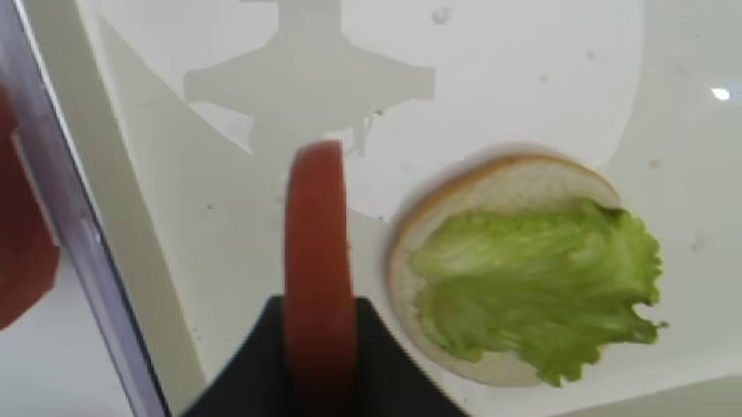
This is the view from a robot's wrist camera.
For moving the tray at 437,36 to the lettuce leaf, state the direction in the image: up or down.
down
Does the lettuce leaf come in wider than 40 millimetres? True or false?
true
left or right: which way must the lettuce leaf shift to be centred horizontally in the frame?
left
